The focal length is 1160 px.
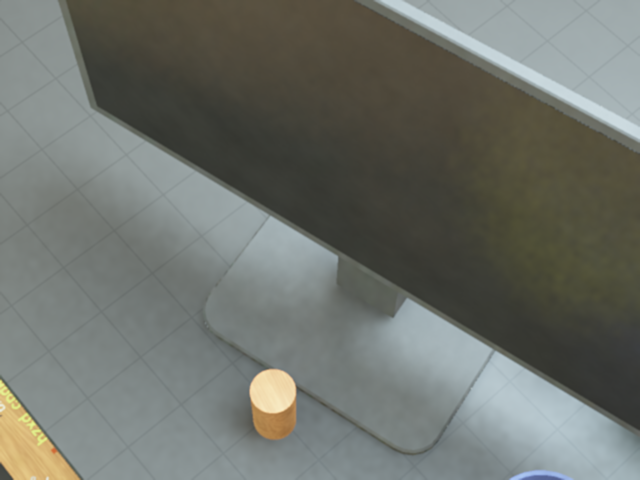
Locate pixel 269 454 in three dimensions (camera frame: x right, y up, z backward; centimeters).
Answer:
(-3.9, -16.7, -90.3)

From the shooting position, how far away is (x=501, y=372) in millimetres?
934

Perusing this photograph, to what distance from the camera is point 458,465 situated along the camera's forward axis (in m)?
0.901

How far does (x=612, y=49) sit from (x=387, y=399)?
0.404 metres

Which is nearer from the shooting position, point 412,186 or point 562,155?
point 562,155

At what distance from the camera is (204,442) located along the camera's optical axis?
0.906 meters

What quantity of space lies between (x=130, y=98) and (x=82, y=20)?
80 mm

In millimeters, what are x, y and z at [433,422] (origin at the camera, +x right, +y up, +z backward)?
(88, -142, -905)

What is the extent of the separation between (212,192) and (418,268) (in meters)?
0.256

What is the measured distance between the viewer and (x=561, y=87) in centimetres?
56.8

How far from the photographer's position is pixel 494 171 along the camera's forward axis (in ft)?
2.143

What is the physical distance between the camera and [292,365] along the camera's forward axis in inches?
36.38

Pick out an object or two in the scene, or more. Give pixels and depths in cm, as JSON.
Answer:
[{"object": "monitor", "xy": [392, 194], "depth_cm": 74.8}]

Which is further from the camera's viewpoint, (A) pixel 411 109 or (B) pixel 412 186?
(B) pixel 412 186

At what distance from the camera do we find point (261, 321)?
94.0cm

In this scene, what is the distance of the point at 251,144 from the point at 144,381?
23.2 cm

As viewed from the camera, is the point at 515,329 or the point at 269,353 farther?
the point at 269,353

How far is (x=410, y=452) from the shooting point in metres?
0.896
